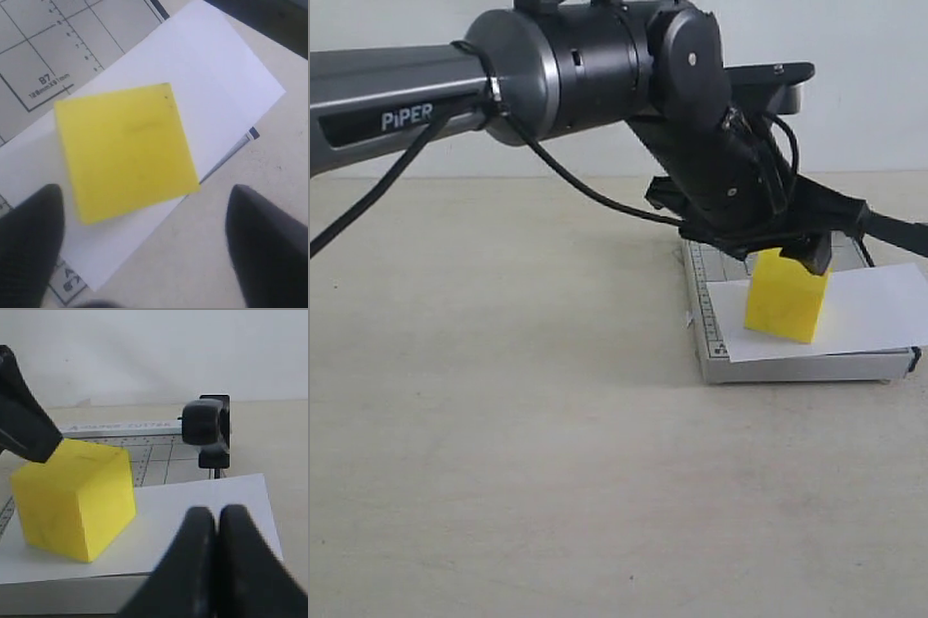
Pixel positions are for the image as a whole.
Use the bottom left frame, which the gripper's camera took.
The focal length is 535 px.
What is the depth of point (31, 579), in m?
0.374
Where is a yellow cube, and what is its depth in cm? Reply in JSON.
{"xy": [76, 497], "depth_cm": 36.1}
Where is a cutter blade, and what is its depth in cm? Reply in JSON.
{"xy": [206, 431], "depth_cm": 25.4}
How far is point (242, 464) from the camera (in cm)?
56.0
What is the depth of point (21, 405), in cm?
31.0
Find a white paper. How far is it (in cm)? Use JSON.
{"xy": [167, 521], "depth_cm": 42.0}
